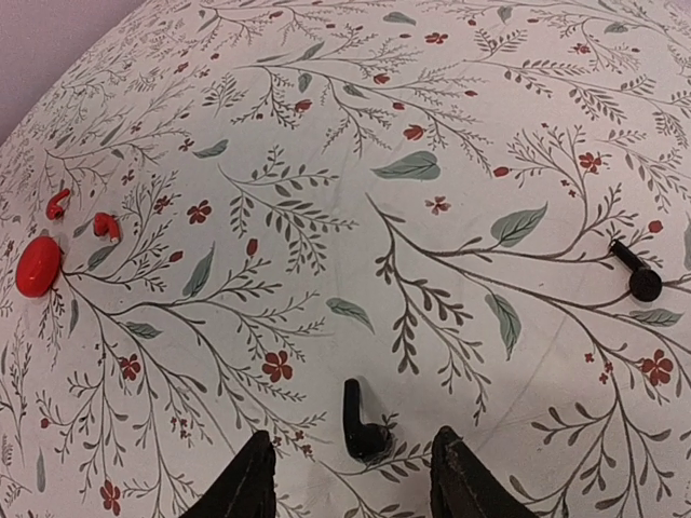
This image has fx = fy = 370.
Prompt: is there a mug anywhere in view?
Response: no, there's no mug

Prompt: Find the difference in distance from the camera, pixel (59, 157) versus pixel (272, 360). No need to be exact.
Response: roughly 15 centimeters

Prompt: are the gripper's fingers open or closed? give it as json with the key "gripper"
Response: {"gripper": "open"}

Prompt: How far from the black earbud located at (364, 428) is pixel (272, 360)? No need to be exact.
Response: roughly 5 centimeters

Prompt: Guess how far the black earbud located at (364, 428) is from the lens. No need to be exact.
Response: roughly 12 centimeters

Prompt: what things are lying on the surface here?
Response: two black earbuds, two small red earbud-like pieces, a glossy red oval object

